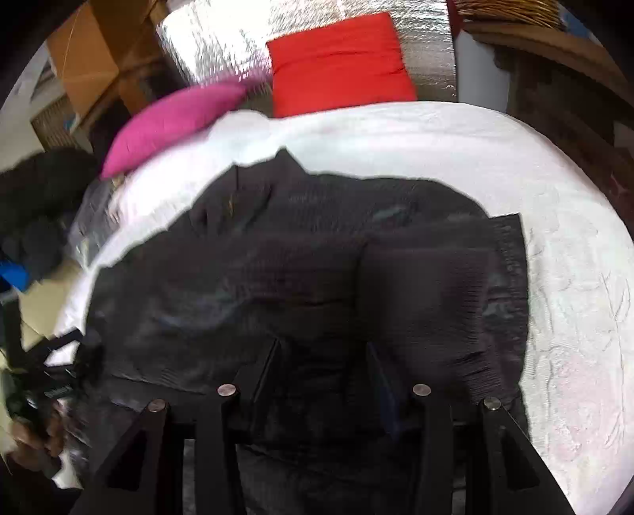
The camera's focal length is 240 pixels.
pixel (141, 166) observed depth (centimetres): 48.8
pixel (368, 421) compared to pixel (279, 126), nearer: pixel (368, 421)
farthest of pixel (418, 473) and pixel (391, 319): pixel (391, 319)
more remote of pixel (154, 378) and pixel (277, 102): pixel (277, 102)
